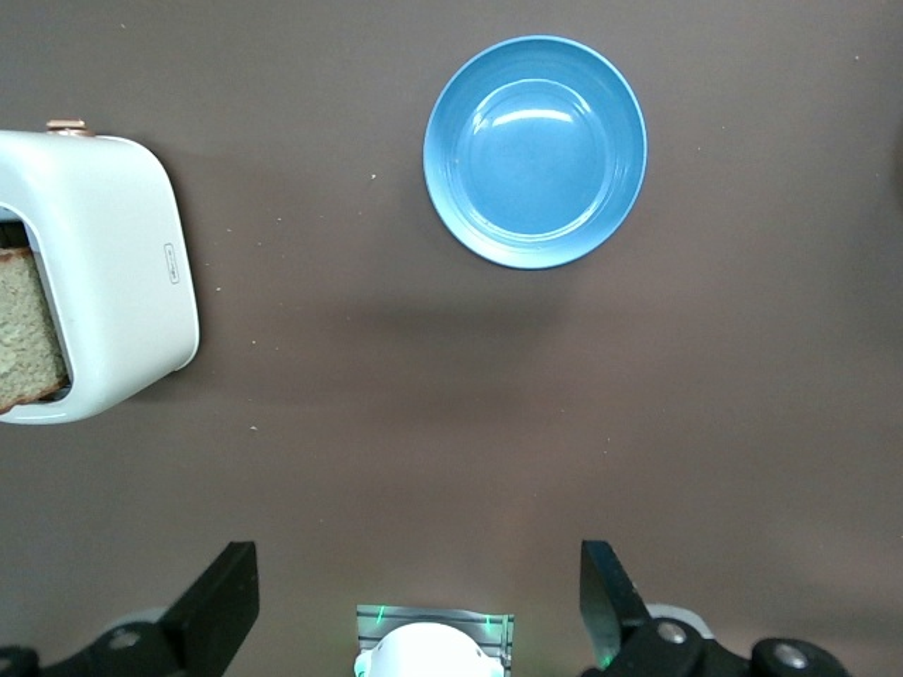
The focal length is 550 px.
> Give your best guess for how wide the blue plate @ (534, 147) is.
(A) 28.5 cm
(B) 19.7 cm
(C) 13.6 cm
B
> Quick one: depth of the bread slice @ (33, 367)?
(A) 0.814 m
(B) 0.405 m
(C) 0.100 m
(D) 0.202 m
B
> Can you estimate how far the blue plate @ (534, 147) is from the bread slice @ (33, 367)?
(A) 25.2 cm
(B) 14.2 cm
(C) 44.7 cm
C
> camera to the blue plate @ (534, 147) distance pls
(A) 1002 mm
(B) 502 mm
B
